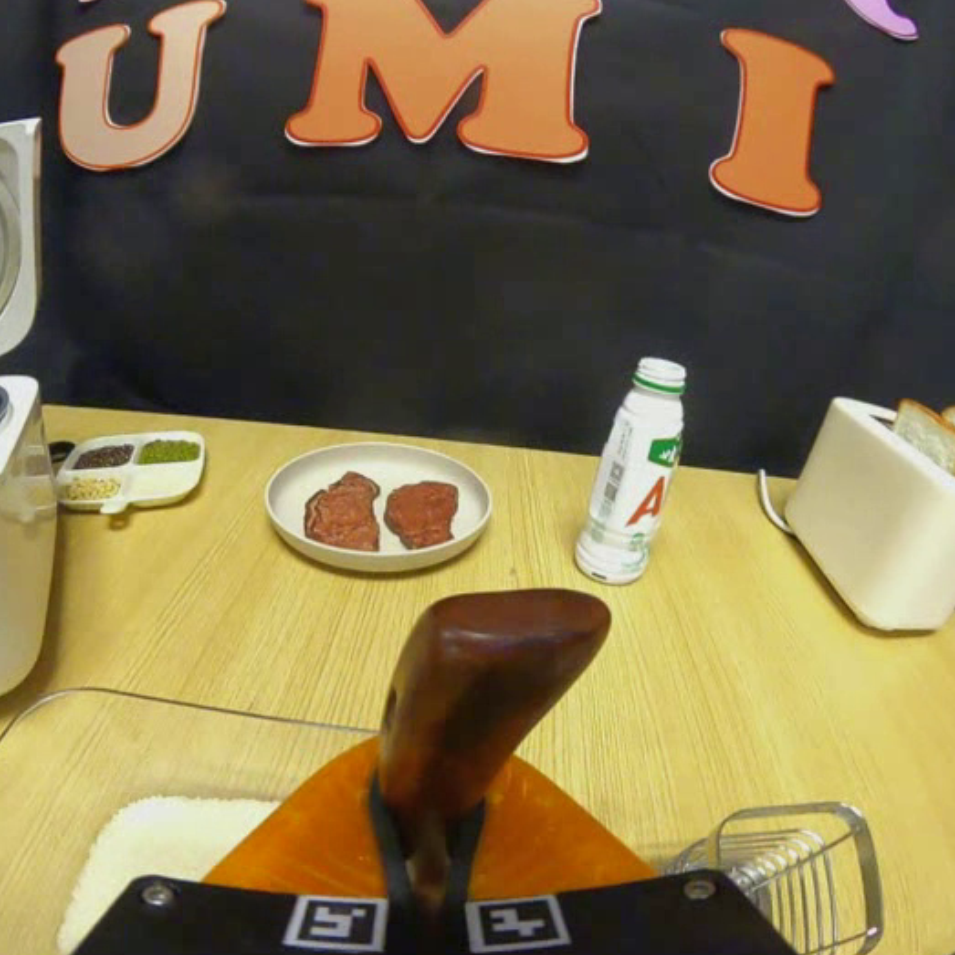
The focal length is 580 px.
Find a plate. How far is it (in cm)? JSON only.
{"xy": [395, 464], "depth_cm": 59.8}
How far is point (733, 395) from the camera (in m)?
0.692
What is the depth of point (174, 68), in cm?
53.5
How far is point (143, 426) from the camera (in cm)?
70.8
